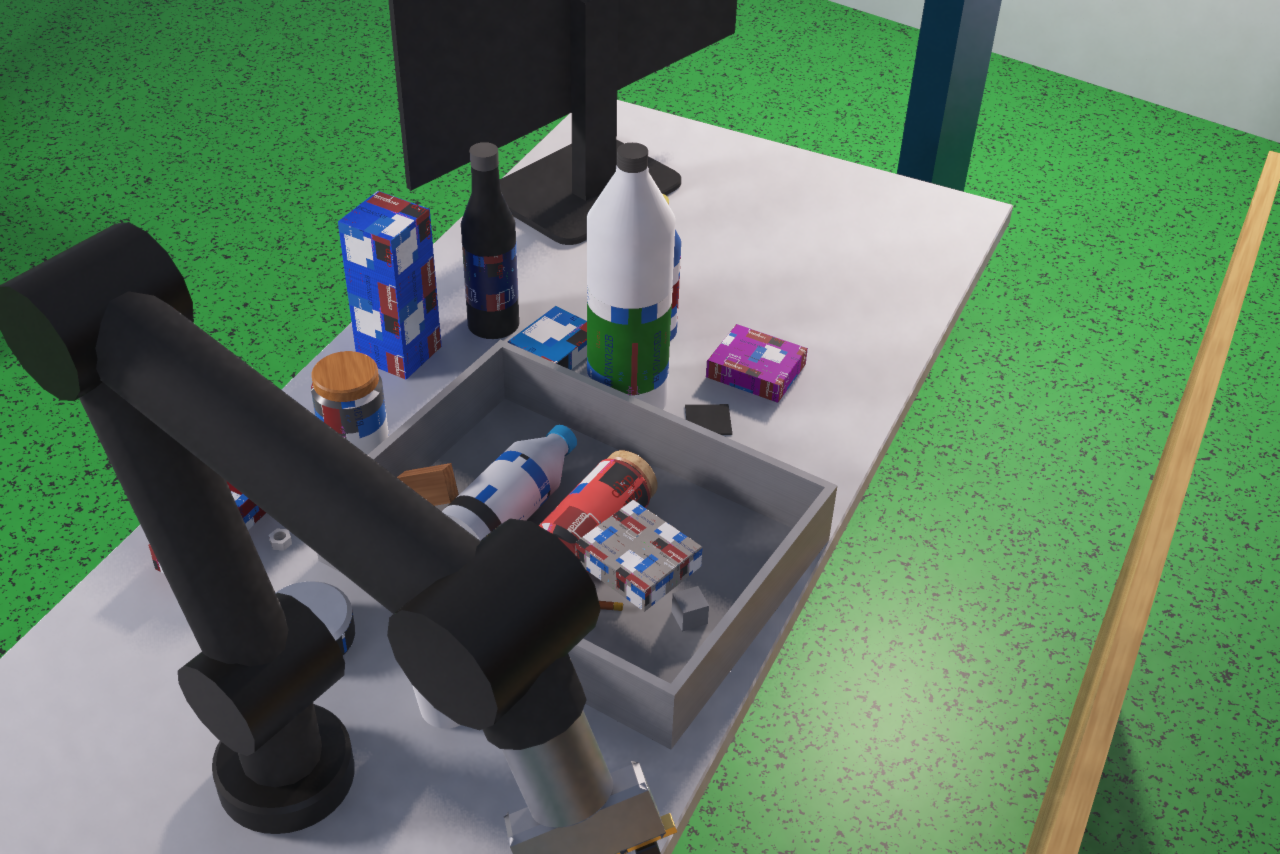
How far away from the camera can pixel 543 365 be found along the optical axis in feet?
5.035

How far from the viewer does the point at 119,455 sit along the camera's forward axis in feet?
3.303

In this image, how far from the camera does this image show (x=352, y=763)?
122.9 cm

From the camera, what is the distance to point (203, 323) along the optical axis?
2918 mm

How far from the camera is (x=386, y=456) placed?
144.0 centimetres

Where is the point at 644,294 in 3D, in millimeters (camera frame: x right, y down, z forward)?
(4, -132, 1469)

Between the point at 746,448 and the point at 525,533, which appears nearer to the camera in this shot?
the point at 525,533

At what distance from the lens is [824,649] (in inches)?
91.94

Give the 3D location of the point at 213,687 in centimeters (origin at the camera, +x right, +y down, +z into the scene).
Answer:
(-31.7, 19.3, 109.2)

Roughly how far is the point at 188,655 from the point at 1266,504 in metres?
1.980

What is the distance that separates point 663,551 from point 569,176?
2.428 feet

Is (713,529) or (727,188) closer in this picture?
(713,529)

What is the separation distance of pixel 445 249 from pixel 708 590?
2.081 ft

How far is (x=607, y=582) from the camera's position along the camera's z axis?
1.343 meters

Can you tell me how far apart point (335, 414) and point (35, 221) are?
2.045 metres

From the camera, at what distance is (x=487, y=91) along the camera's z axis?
1.694 meters

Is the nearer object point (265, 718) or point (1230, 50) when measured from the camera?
point (265, 718)
